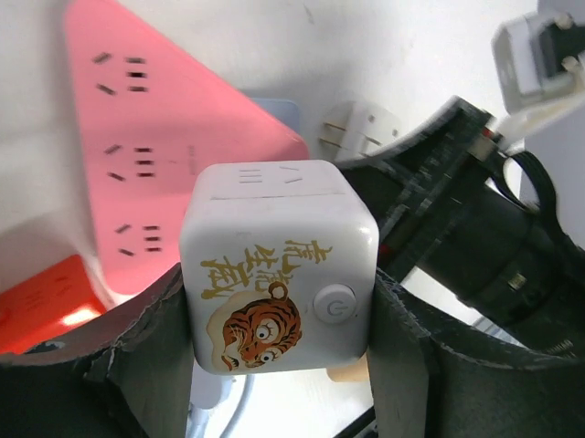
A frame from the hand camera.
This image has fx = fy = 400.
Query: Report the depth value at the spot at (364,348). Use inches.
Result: around 4.8 inches
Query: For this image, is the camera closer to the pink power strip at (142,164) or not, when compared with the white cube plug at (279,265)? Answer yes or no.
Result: no
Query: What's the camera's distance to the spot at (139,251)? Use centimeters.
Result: around 20.7 centimeters
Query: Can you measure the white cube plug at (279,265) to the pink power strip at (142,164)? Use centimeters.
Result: around 11.6 centimeters
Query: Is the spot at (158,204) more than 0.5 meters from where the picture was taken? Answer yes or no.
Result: no
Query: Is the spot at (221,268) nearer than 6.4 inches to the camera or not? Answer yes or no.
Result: yes
